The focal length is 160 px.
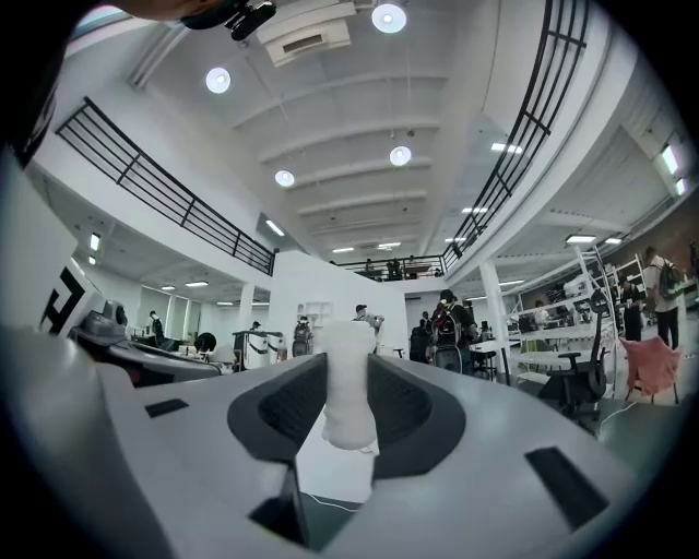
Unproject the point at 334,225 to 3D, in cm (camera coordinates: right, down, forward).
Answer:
(-68.8, -238.7, 758.0)

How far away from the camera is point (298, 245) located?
717.3 cm

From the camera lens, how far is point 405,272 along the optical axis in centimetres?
579.7

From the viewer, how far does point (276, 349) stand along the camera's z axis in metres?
3.656

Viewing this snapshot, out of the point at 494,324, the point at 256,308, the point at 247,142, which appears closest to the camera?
the point at 494,324

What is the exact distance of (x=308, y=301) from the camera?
14.387 ft

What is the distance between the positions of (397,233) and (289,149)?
595.8cm

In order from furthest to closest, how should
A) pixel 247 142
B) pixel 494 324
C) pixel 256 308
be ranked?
pixel 256 308 → pixel 247 142 → pixel 494 324

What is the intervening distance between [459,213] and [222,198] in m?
8.581

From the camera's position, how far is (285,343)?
3.999 m

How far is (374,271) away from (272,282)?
11.717 ft

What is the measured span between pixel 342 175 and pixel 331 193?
1.017 m

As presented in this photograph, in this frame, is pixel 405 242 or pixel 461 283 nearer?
pixel 461 283

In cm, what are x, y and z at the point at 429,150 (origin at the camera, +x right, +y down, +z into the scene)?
(255.6, -400.5, 419.3)

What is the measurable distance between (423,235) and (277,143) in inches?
261.66

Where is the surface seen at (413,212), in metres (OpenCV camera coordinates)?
(2.784, -2.769, 6.658)

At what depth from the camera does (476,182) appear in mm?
4663

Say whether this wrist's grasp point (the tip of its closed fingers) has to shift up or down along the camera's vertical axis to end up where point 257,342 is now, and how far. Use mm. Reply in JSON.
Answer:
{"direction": "down", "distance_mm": 1377}

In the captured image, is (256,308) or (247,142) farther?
(256,308)

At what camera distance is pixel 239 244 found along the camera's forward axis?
4132mm

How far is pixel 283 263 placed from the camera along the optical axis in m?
4.980

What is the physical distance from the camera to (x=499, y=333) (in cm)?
243.3

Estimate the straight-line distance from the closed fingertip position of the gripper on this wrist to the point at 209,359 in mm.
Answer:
3123

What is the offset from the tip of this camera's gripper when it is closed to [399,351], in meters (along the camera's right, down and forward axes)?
(1.008, 1.457, 2.969)

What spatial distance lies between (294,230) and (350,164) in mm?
3471

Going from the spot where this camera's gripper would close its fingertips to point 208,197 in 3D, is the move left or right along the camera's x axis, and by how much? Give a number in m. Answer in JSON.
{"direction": "left", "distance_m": 3.343}
